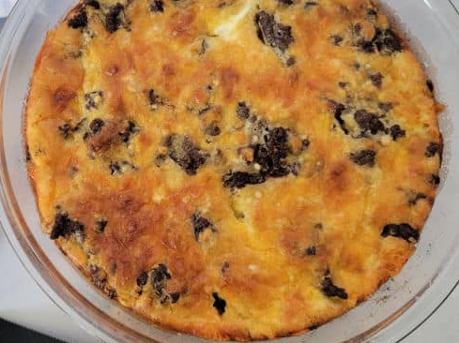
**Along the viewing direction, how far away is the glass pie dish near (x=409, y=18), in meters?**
0.486 m

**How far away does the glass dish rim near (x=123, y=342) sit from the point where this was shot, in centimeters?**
43.6 cm

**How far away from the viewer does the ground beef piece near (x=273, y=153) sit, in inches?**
17.3 in

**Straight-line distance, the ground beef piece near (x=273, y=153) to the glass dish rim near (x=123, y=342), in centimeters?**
11.8 cm

